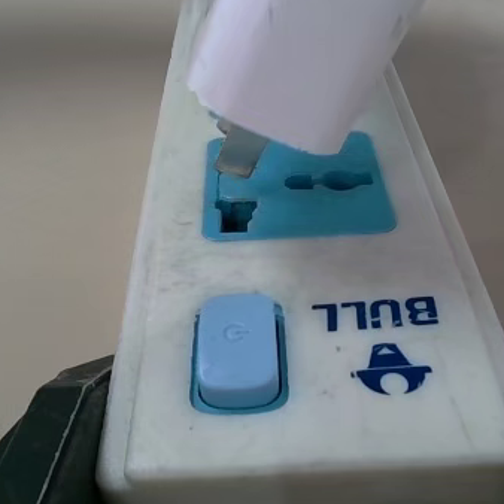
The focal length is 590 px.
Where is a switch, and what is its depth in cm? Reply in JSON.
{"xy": [239, 358], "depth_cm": 7.5}
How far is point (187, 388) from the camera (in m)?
0.076
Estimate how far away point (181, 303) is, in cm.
8.6
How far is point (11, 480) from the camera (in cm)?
6.3
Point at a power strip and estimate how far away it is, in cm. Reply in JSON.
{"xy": [404, 436], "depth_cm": 7.0}
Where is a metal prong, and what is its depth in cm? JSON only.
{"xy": [242, 163], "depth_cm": 10.2}
